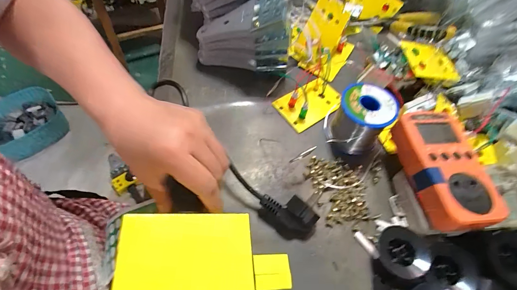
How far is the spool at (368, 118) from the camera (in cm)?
33.4
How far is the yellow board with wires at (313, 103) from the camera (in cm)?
37.4
